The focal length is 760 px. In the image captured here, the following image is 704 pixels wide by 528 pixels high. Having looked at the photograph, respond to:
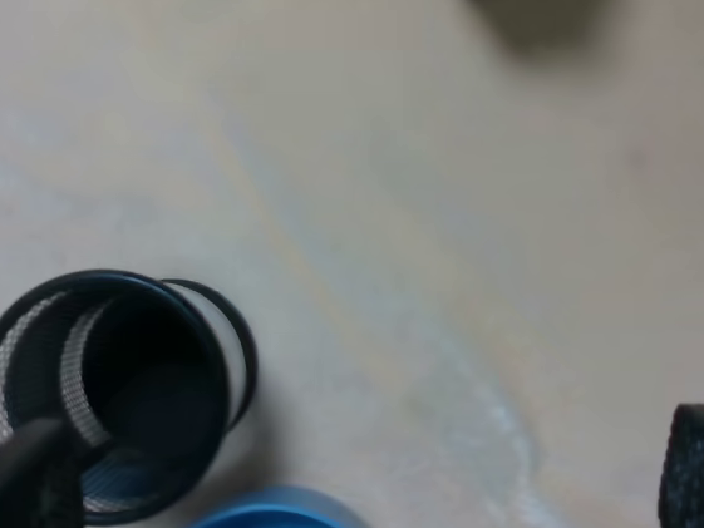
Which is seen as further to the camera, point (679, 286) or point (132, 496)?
point (679, 286)

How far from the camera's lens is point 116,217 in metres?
0.355

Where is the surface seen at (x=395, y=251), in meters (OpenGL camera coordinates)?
(0.020, 0.006, -0.354)

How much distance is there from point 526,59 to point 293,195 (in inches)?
4.86

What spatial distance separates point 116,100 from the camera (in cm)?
35.5

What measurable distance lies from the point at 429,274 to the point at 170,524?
0.550ft

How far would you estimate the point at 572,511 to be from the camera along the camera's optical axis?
353 millimetres

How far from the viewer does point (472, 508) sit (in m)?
0.354

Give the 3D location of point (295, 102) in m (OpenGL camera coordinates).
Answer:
(-0.026, 0.075, -0.354)

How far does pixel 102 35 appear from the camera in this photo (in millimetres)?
355

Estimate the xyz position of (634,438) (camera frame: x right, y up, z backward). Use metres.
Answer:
(0.129, -0.080, -0.352)

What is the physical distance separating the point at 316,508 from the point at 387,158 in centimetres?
15.9

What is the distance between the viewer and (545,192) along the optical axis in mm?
353

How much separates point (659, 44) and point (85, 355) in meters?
0.287

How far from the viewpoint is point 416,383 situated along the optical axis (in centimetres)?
35.4

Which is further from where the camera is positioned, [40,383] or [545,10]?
[545,10]

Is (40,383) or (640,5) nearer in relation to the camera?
(40,383)

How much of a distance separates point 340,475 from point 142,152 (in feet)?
0.577

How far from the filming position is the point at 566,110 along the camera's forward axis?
0.353 meters

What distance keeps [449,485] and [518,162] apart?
153 mm

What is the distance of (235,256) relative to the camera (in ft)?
1.163
